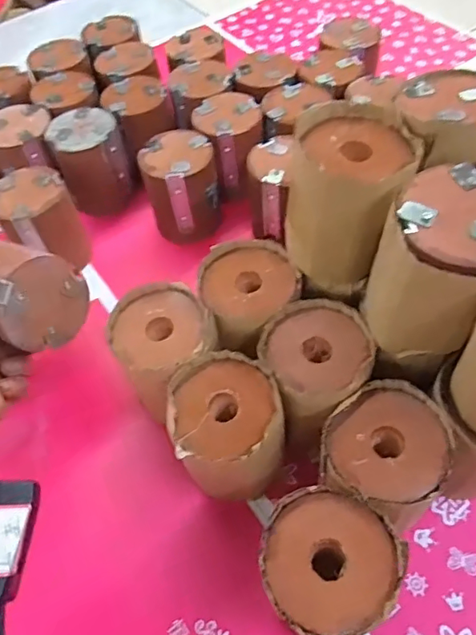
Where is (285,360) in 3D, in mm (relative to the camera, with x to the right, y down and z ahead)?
(37, 33, 390)

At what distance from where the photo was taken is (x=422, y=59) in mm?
750

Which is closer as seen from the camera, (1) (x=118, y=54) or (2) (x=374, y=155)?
(2) (x=374, y=155)

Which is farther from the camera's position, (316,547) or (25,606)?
(25,606)

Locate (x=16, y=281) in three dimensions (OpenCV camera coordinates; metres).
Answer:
(-0.169, -0.028, 0.387)

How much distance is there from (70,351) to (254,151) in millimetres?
281

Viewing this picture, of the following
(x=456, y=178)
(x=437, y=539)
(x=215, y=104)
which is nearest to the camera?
(x=456, y=178)

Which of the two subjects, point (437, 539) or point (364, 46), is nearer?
point (437, 539)

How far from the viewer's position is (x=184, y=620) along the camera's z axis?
384 millimetres

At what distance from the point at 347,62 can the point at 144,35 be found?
356 mm

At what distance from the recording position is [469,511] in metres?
0.41

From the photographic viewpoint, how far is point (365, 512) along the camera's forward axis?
1.043ft

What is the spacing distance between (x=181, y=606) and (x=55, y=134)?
489 mm

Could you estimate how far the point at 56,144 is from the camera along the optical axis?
1.827 ft

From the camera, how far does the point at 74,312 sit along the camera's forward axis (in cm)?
42.6

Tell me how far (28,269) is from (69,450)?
0.18m

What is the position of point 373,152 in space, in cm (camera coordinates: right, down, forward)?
(9.5, -11.6, 35.7)

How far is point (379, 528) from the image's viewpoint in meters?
0.31

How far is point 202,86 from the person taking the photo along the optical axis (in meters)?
0.59

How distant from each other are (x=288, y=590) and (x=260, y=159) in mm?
387

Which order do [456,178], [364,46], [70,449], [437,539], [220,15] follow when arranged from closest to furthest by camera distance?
[456,178]
[437,539]
[70,449]
[364,46]
[220,15]

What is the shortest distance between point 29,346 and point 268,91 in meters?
0.39

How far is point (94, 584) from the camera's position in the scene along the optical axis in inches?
15.63
